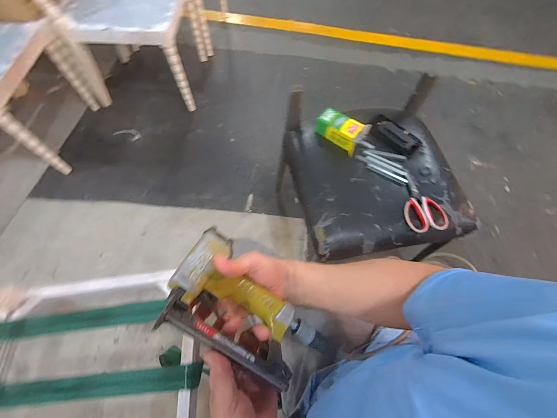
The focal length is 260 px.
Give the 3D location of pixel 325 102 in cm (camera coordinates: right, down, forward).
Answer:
(30.8, -70.5, 172.0)

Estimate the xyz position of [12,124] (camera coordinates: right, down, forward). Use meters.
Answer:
(-1.013, -0.322, 0.995)

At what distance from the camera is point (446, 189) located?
27.99 inches

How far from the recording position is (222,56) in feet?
5.337

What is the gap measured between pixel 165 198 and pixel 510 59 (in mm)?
2281

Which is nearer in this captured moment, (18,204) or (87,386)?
(87,386)

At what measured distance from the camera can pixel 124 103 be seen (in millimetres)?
1505

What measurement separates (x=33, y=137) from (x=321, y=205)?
1.224 metres

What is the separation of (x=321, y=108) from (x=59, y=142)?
152.2 centimetres

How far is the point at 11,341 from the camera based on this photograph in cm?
60.6

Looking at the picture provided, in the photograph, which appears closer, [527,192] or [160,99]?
[527,192]

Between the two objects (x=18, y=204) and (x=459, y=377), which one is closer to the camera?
(x=459, y=377)

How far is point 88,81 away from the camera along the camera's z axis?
52.04 inches

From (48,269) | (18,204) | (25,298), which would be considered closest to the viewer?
(25,298)

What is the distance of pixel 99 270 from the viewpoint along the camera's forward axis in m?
1.061

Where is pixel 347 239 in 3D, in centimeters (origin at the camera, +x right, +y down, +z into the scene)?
(17.3, 7.8, 65.8)

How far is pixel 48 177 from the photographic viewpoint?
129.6cm

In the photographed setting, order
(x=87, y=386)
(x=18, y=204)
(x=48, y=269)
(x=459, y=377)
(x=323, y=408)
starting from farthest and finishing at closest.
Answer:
(x=18, y=204) > (x=48, y=269) > (x=87, y=386) > (x=323, y=408) > (x=459, y=377)

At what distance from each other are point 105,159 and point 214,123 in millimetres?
588

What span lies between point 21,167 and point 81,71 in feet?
1.820

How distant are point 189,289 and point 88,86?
1.543m

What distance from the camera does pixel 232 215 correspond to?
1172 mm

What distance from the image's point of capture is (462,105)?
1477 mm
